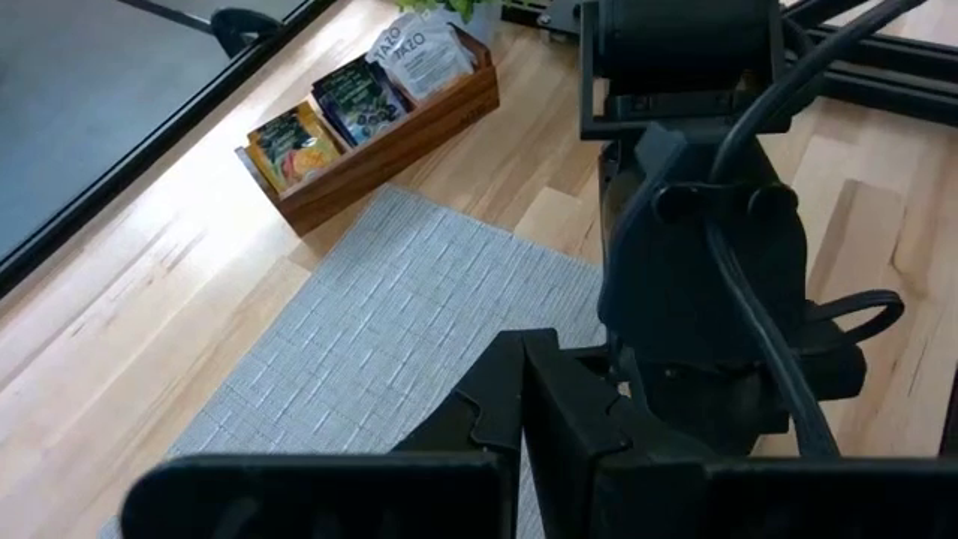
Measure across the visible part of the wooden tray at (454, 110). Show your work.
Actual span: about 24.0 cm
Edges: (284, 216), (489, 60)
Span in the image = sqrt((489 - 284)^2 + (216 - 60)^2) = 258 px
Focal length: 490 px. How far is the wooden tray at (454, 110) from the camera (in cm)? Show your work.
Distance = focal length * actual span / span in the image = 490 * 24.0 / 258 = 45.6 cm
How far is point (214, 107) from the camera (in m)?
0.571
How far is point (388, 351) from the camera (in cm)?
38.2
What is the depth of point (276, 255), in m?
0.447
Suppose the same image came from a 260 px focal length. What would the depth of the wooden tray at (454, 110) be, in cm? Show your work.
Distance = focal length * actual span / span in the image = 260 * 24.0 / 258 = 24.2 cm
